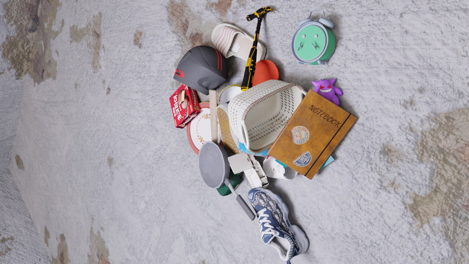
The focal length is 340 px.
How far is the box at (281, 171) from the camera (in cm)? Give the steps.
Edge pixels: (263, 161), (293, 179)
Real size across the line of sight ≈ 11.4 cm
Size in pixels = √((293 − 263)² + (179 − 161)²) = 35 px
Depth = focal length × real size ÷ size in pixels = 340 × 11.4 ÷ 35 = 110.7 cm
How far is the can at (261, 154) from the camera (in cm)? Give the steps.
Edge pixels: (237, 146), (267, 153)
Real size across the line of sight ≈ 10.3 cm
Size in pixels = √((267 − 237)² + (153 − 146)²) = 31 px
Depth = focal length × real size ÷ size in pixels = 340 × 10.3 ÷ 31 = 113.0 cm
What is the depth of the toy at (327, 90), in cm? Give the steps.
Edge pixels: (311, 81), (338, 98)
Real size across the line of sight ≈ 9.7 cm
Size in pixels = √((338 − 311)² + (98 − 81)²) = 32 px
Depth = focal length × real size ÷ size in pixels = 340 × 9.7 ÷ 32 = 103.1 cm
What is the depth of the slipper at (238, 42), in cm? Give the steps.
Edge pixels: (216, 26), (263, 59)
Real size across the line of sight ≈ 21.1 cm
Size in pixels = √((263 − 216)² + (59 − 26)²) = 57 px
Depth = focal length × real size ÷ size in pixels = 340 × 21.1 ÷ 57 = 125.9 cm
